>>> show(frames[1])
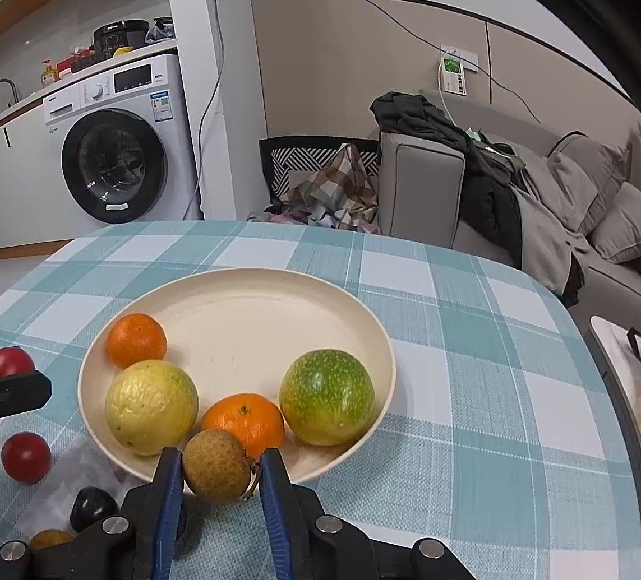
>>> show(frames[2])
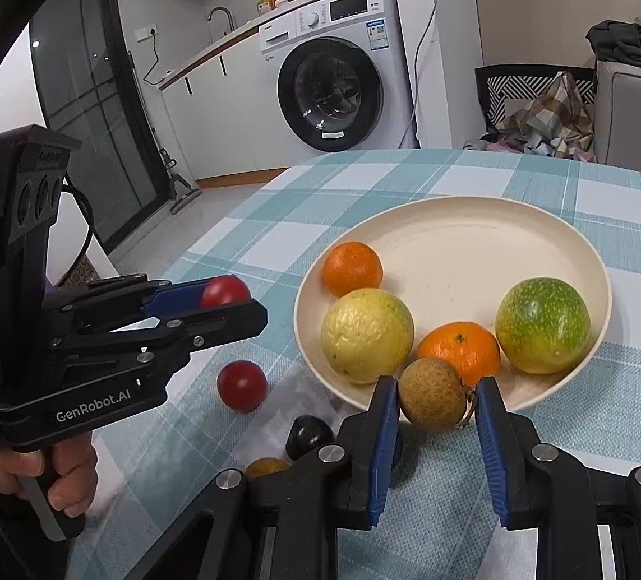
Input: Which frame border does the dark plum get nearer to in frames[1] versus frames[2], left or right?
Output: left
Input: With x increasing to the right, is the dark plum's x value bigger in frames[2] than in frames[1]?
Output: yes
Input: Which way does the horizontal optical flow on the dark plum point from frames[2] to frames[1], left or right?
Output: left
